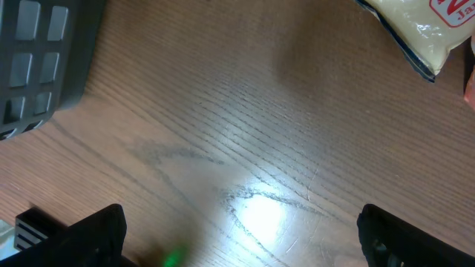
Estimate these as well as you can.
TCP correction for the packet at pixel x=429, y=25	right by 10.5 centimeters, up by 6.8 centimeters
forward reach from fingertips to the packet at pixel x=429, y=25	7.4 centimeters
